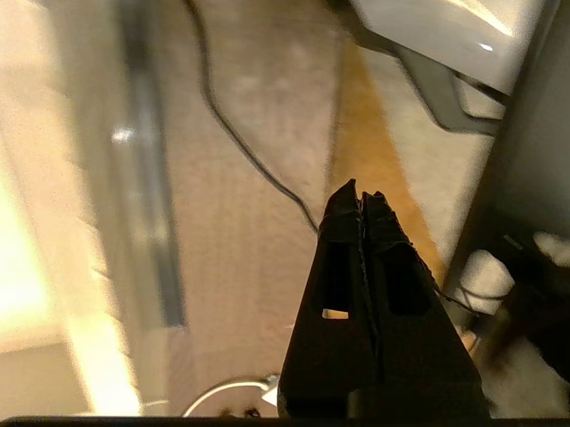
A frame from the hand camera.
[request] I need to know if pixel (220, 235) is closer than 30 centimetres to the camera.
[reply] No.
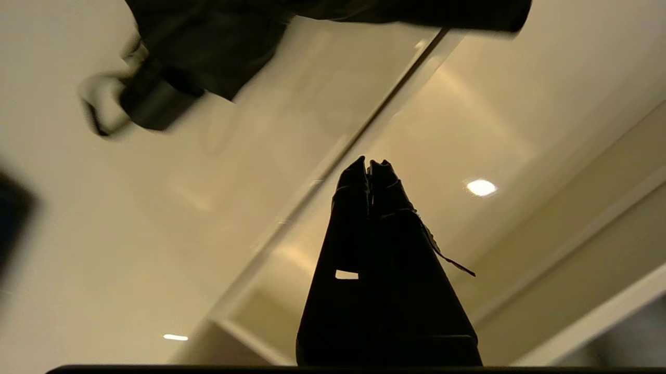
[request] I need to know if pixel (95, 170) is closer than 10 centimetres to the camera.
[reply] No.
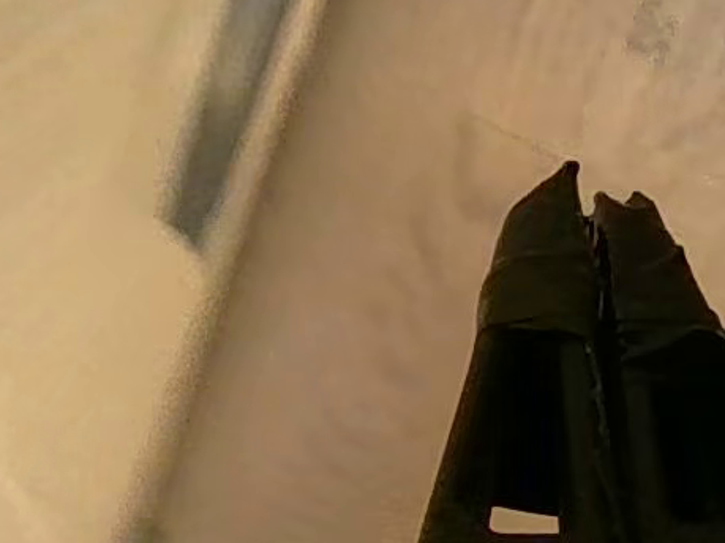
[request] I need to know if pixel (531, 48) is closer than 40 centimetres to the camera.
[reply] No.
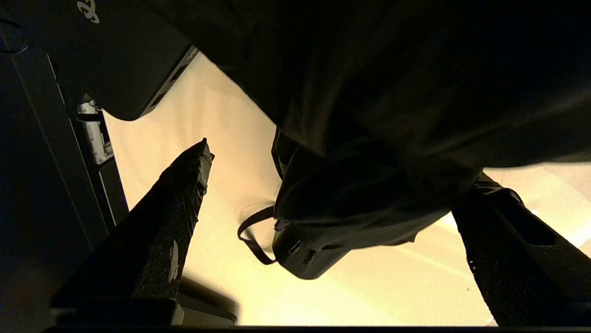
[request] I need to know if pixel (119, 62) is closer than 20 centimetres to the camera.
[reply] Yes.
